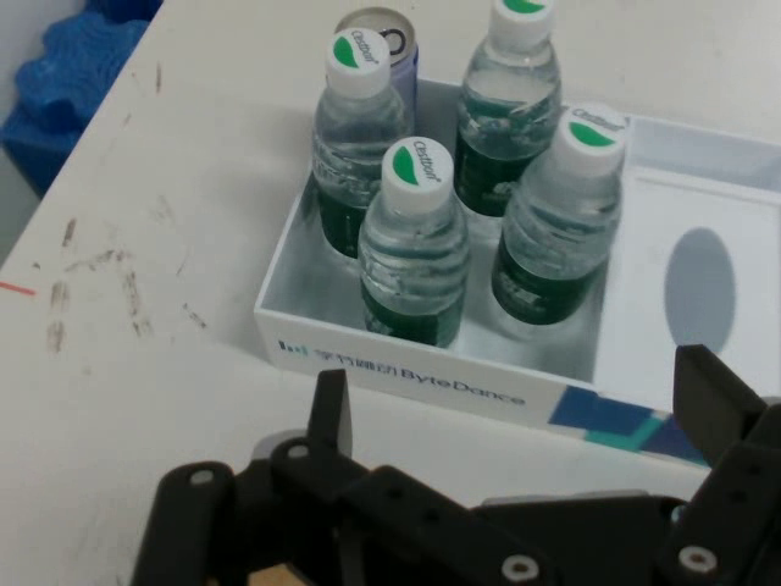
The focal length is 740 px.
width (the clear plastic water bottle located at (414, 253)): 53 mm
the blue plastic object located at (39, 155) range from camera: 695 mm
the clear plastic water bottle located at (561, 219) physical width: 54 mm
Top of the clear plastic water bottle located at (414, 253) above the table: 188 mm
